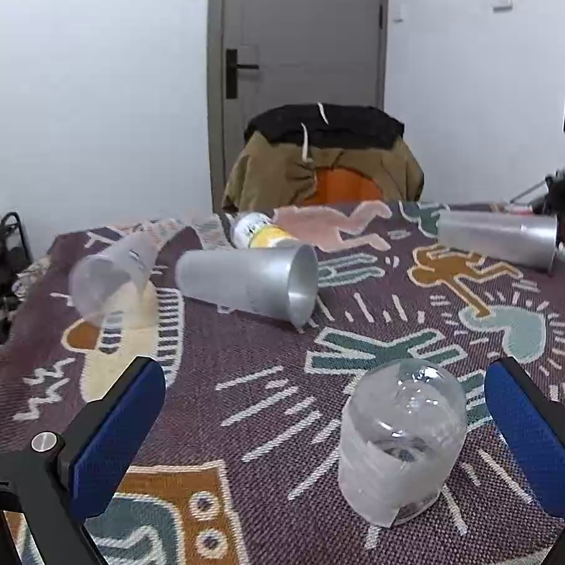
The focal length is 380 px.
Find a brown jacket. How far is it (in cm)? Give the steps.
Pixel: (268, 175)
Edge pixels: (230, 172), (417, 162)
Size in the image = √((417 - 230)² + (172 - 162)²) = 187 px
True size ≈ 58.2 cm
Distance = focal length · true size / size in the image = 380 · 58.2 / 187 = 118.3 cm
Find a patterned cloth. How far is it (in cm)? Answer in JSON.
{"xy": [227, 521], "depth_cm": 19.3}
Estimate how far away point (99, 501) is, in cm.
6.1
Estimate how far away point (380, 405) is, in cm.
17.4
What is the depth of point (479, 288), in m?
0.47
